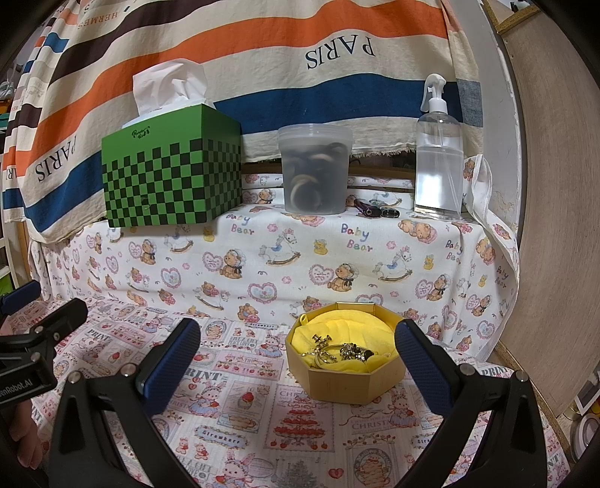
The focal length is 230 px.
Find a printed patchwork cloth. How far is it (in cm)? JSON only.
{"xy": [238, 410], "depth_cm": 16.2}
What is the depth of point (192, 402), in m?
0.163
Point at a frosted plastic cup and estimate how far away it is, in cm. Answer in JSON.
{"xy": [315, 151], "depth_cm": 23.6}
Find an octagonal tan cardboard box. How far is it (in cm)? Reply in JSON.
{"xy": [340, 387], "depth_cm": 16.5}
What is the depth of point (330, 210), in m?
0.263
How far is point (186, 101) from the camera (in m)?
0.226
